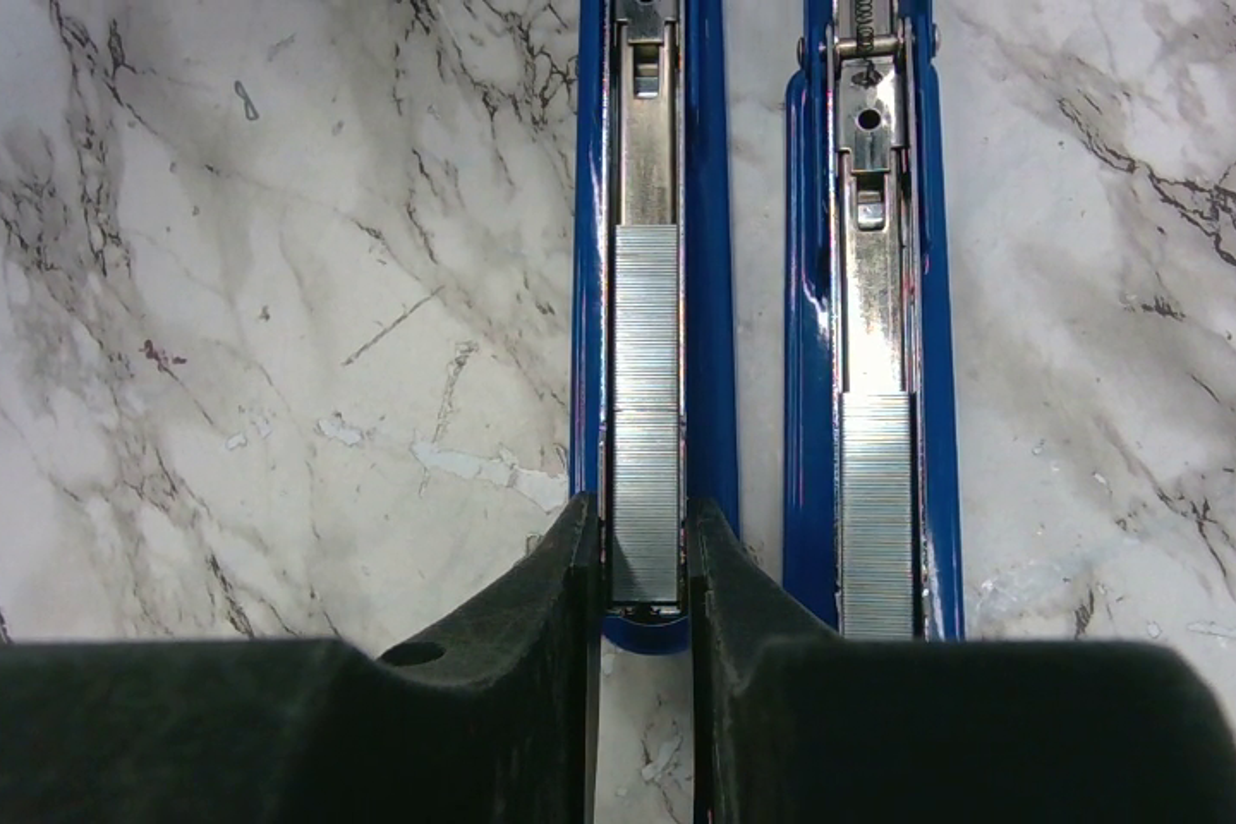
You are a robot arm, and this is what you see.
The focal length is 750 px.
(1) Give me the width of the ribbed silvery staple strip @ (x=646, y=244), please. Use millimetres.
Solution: 12 mm, roughly.
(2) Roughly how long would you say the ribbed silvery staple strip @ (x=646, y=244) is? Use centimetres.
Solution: close to 7 cm
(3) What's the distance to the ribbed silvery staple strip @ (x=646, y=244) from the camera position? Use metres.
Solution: 0.14 m from the camera.
